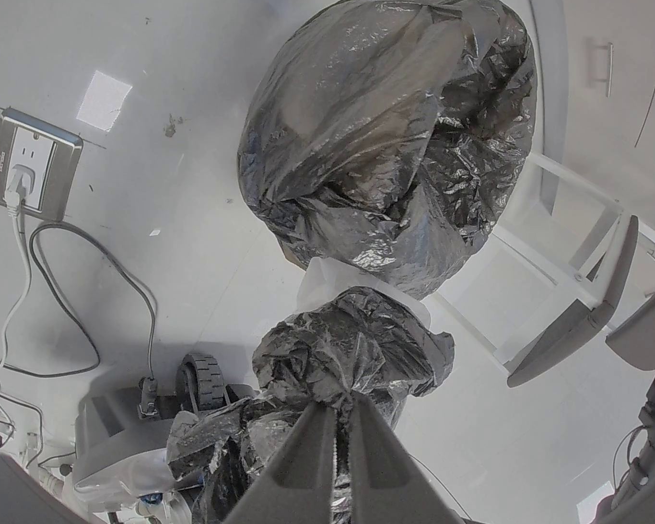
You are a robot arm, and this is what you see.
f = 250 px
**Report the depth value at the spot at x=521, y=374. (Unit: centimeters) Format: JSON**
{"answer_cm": 43.2}

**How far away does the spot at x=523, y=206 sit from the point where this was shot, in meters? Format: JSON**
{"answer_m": 1.016}

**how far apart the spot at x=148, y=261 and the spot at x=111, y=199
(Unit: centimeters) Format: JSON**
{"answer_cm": 10.9}

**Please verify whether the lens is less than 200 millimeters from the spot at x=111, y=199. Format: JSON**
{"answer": false}

